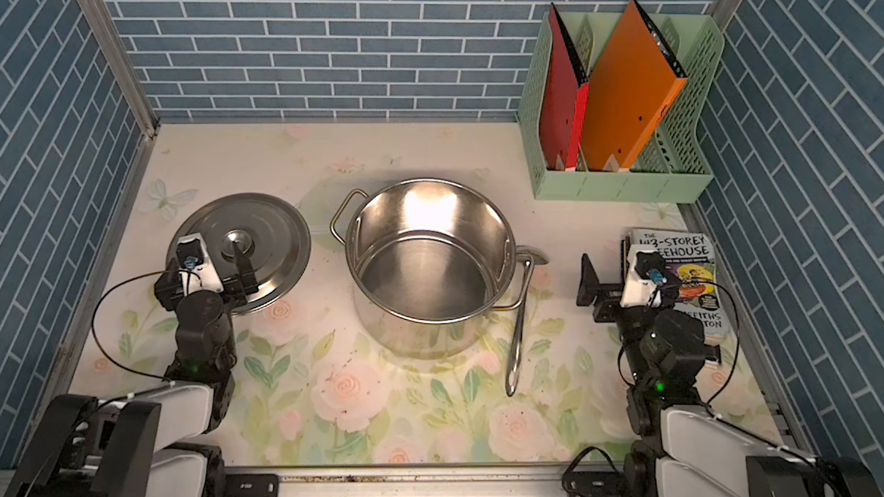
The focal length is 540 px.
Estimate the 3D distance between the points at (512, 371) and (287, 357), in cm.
36.8
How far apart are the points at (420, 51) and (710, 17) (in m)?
0.566
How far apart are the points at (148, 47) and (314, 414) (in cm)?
78.6
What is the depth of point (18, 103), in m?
0.819
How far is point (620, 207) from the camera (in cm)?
108.2
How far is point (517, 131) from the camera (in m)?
1.228
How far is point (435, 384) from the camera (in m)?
0.863
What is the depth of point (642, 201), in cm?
109.8
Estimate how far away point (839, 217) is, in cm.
78.4
